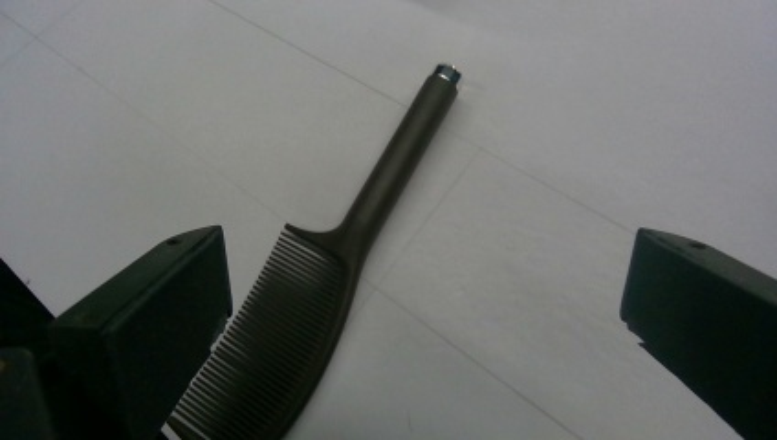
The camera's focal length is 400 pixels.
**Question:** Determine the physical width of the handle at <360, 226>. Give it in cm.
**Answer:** 1.7 cm

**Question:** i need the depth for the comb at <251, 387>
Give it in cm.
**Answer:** 18.0 cm

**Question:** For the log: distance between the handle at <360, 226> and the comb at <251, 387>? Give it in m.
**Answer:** 0.089 m

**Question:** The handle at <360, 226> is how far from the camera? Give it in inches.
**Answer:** 7.6 in

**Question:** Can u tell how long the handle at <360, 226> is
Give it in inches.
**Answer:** 4.4 in

